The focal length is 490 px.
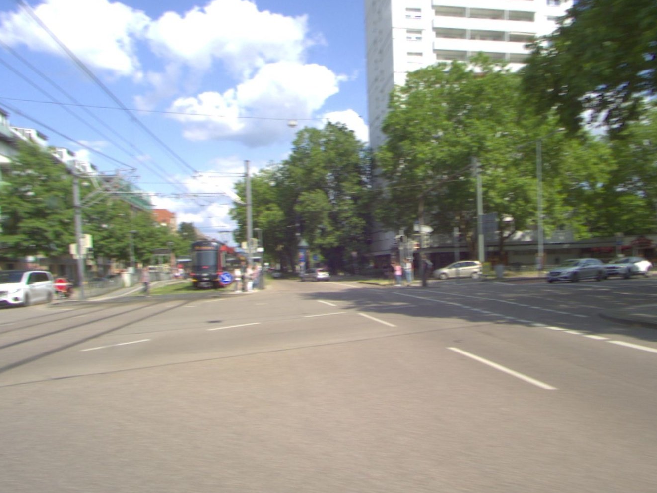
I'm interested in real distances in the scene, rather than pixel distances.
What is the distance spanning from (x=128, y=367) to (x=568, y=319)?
10531 mm

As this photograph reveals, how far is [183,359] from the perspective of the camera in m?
8.15

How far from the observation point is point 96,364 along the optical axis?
26.2ft

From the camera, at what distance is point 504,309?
1503cm

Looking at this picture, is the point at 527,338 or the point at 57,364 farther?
the point at 527,338

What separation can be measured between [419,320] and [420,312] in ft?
6.62

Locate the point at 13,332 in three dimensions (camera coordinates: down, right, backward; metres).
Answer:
(2.14, -8.06, -12.85)

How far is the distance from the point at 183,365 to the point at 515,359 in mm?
5208

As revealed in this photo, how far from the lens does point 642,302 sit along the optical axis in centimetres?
1685

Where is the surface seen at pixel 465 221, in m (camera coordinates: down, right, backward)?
(-2.64, 15.27, -53.67)

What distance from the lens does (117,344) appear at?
10.0m

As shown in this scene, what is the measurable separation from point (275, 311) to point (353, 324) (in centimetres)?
496

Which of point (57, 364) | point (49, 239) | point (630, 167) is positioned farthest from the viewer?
point (630, 167)

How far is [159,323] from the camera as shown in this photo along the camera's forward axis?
13.6 metres

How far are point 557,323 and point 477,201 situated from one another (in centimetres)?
3219

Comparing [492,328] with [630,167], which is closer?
[492,328]

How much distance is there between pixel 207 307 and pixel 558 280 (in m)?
21.2

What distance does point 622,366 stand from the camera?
273 inches

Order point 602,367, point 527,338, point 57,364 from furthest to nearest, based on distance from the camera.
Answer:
1. point 527,338
2. point 57,364
3. point 602,367

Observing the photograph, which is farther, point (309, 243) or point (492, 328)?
point (309, 243)

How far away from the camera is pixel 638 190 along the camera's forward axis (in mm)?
58589

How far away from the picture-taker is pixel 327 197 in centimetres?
7606

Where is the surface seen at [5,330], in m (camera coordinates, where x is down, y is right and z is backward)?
(2.22, -8.82, -13.72)
